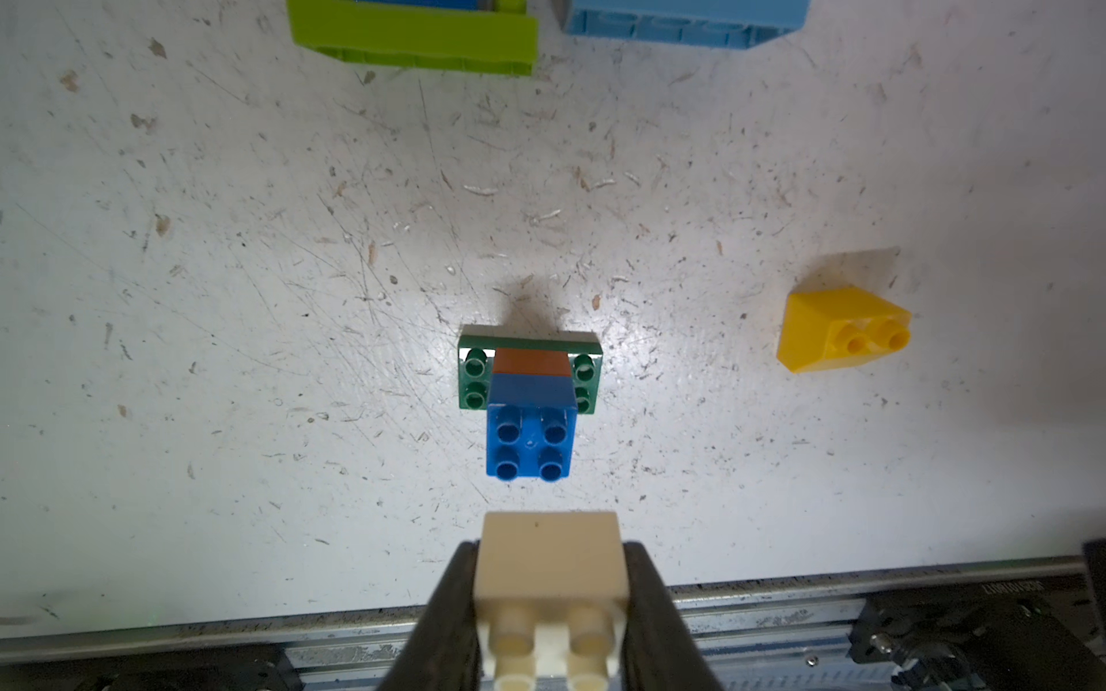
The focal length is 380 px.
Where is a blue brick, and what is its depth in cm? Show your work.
Pixel: (531, 401)
Endpoints: (487, 425), (574, 430)
Apparent size = √((574 - 487)² + (430 - 425)²) = 87 px
Real size ≈ 3.0 cm
Depth = focal length · real size / apparent size = 380 · 3.0 / 87 = 13.1 cm
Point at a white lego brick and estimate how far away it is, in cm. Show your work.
Pixel: (550, 588)
Endpoints: (474, 601), (627, 601)
Apparent size = 627 - 474 = 153 px
Real size ≈ 3.0 cm
Depth = focal length · real size / apparent size = 380 · 3.0 / 153 = 7.5 cm
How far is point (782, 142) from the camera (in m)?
0.143
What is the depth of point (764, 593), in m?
0.262
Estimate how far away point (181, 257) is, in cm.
14.9
